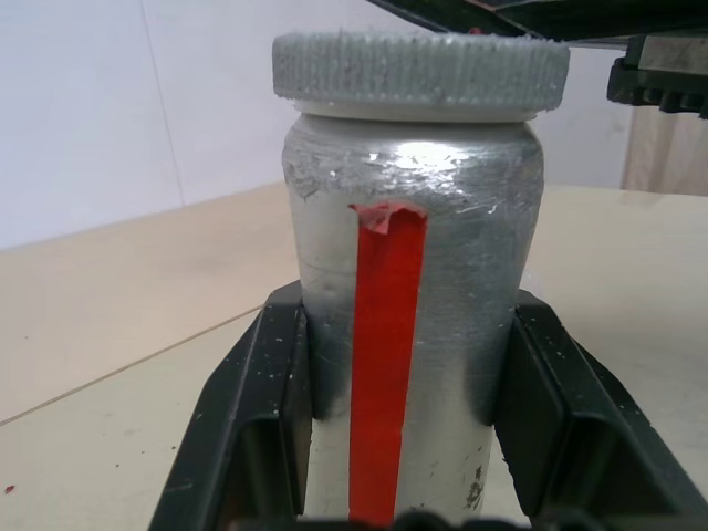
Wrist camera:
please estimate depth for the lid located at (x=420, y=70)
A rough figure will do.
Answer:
It's about 0.06 m away.
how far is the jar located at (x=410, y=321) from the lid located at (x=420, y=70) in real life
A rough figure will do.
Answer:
Close to 0.03 m.
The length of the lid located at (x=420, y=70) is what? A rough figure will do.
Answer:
0.04 m, roughly.
